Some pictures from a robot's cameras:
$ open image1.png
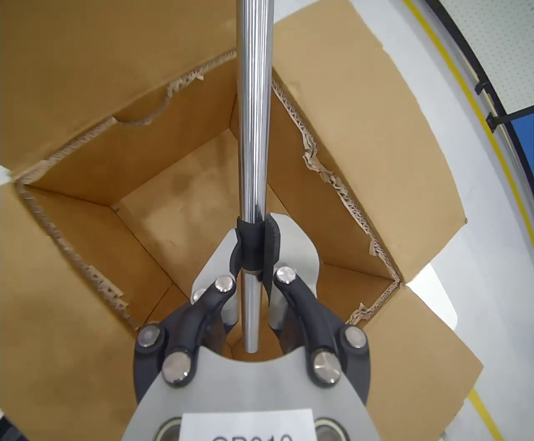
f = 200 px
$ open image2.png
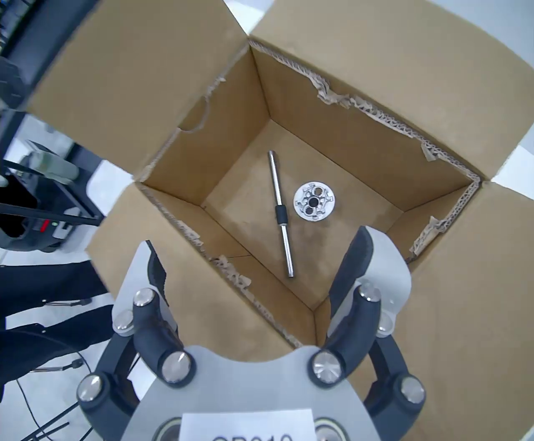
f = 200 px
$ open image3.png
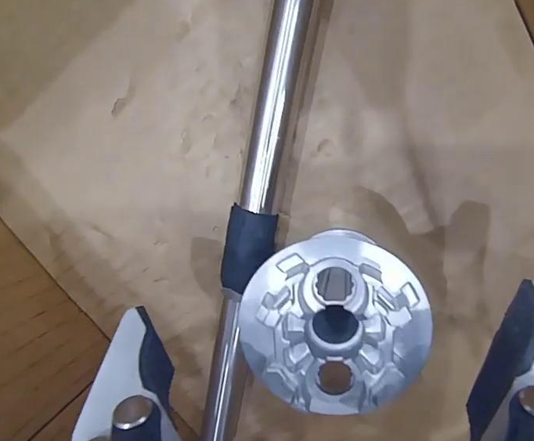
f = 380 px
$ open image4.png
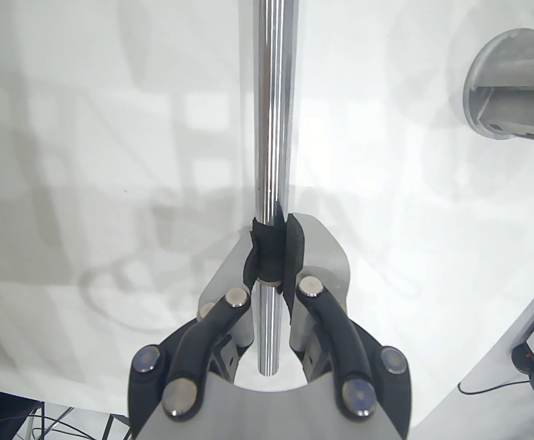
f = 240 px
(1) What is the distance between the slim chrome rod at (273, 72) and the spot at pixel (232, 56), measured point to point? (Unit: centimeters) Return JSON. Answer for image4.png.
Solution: {"answer_cm": 3.3}
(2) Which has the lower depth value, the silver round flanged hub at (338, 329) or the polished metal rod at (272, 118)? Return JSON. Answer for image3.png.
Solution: {"answer": "silver round flanged hub"}
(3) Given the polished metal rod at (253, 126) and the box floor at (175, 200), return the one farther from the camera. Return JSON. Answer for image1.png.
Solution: {"answer": "box floor"}
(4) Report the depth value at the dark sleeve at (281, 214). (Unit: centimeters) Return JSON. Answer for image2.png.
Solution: {"answer_cm": 34.6}
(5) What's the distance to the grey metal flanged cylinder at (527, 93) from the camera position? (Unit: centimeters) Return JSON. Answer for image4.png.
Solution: {"answer_cm": 7.7}
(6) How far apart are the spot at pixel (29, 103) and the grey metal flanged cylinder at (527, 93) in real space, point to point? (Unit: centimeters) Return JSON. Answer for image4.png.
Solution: {"answer_cm": 21.1}
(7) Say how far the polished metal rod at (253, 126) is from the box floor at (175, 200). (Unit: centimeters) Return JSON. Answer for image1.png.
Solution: {"answer_cm": 25.0}
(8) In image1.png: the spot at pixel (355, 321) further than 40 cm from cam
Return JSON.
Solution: {"answer": false}
